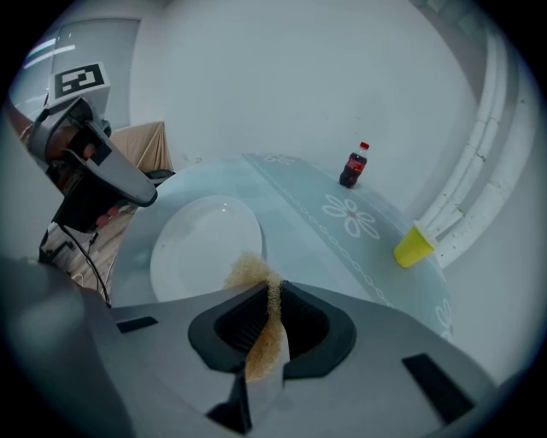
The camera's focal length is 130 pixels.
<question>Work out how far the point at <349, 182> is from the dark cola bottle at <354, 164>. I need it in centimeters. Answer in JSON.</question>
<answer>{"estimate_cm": 6.4}</answer>
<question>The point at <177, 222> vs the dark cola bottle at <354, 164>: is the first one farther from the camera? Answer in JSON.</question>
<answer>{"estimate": false}</answer>
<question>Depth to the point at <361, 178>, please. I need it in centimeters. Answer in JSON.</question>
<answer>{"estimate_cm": 64.6}</answer>
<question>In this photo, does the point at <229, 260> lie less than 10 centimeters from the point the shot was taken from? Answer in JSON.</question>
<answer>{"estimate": false}</answer>
